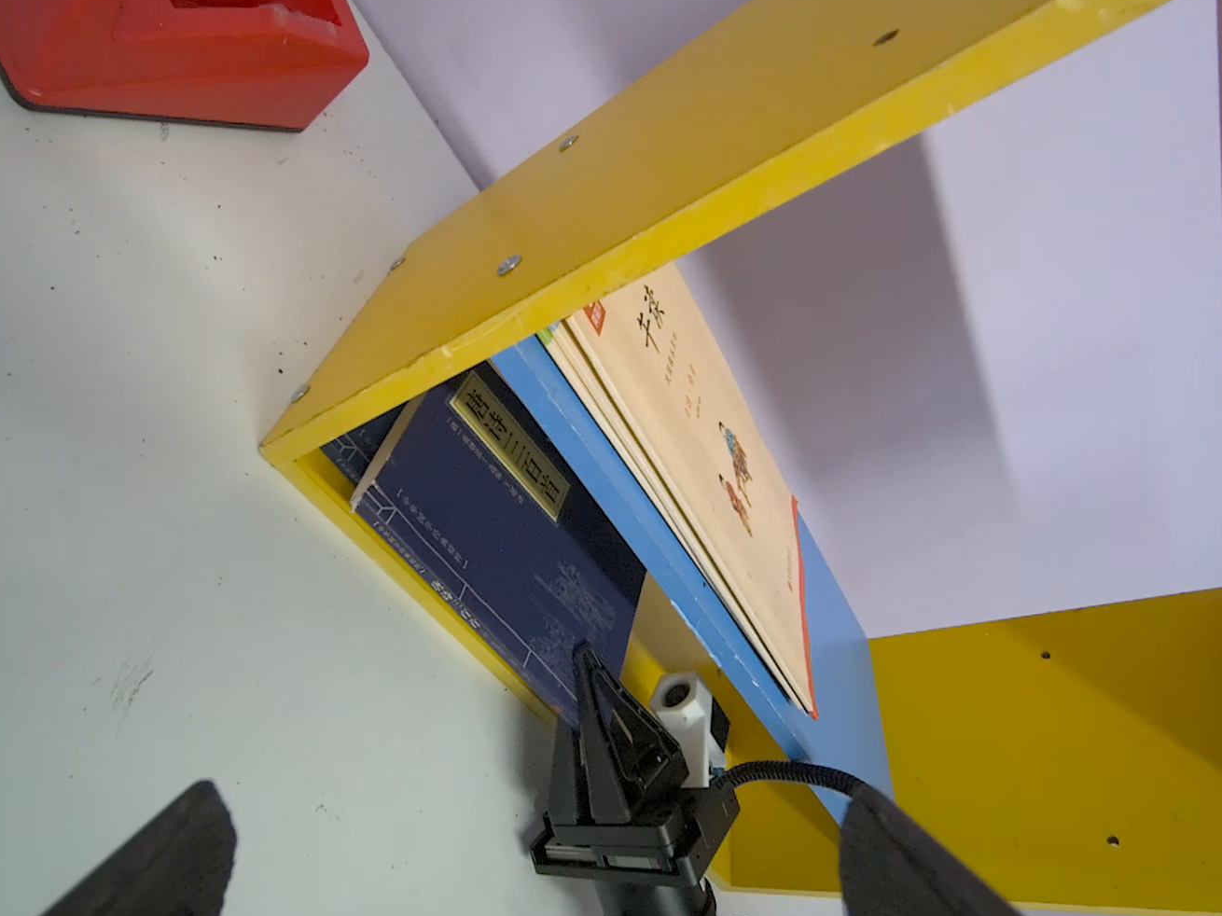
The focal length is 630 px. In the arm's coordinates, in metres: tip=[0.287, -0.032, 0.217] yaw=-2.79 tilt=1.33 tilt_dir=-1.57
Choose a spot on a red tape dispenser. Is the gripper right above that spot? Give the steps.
Red tape dispenser: pixel (147, 11)
Where the gripper would land: (6, 896)
Error right in the image: about -0.102 m (measured parallel to the ground, though from here the point appears right of the landing spot)
Error up in the image: about 0.248 m
Image right, in the arm's axes = (cos(yaw), sin(yaw)) = (cos(-2.79), sin(-2.79)) = (-0.939, -0.344)
Image up, in the arm's axes = (-sin(yaw), cos(yaw)) = (0.344, -0.939)
Move = error right * image right + error up * image up = -0.102 * (-0.939, -0.344) + 0.248 * (0.344, -0.939) = (0.181, -0.198) m
Goal = tip + move = (0.287, -0.032) + (0.181, -0.198) = (0.468, -0.230) m
Distance to move = sqrt(0.181^2 + (-0.198)^2) = 0.268 m
Lined up (within 0.02 m)? 0.268 >= 0.02, so no
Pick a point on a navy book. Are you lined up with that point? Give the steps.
Navy book: pixel (471, 497)
Where the gripper would land: (6, 896)
Error right in the image: about 0.115 m
Error up in the image: about 0.171 m
Image right, in the arm's axes = (cos(yaw), sin(yaw)) = (cos(-2.79), sin(-2.79)) = (-0.939, -0.344)
Image up, in the arm's axes = (-sin(yaw), cos(yaw)) = (0.344, -0.939)
Move = error right * image right + error up * image up = 0.115 * (-0.939, -0.344) + 0.171 * (0.344, -0.939) = (-0.049, -0.200) m
Goal = tip + move = (0.287, -0.032) + (-0.049, -0.200) = (0.238, -0.232) m
Distance to move = sqrt((-0.049)^2 + (-0.200)^2) = 0.206 m
Lined up (within 0.02 m)? 0.206 >= 0.02, so no
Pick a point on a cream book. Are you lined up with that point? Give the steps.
Cream book: pixel (632, 350)
Where the gripper would land: (6, 896)
Error right in the image: about 0.095 m
Error up in the image: about 0.188 m
Image right, in the arm's axes = (cos(yaw), sin(yaw)) = (cos(-2.79), sin(-2.79)) = (-0.939, -0.344)
Image up, in the arm's axes = (-sin(yaw), cos(yaw)) = (0.344, -0.939)
Move = error right * image right + error up * image up = 0.095 * (-0.939, -0.344) + 0.188 * (0.344, -0.939) = (-0.025, -0.209) m
Goal = tip + move = (0.287, -0.032) + (-0.025, -0.209) = (0.262, -0.241) m
Distance to move = sqrt((-0.025)^2 + (-0.209)^2) = 0.210 m
Lined up (within 0.02 m)? 0.210 >= 0.02, so no
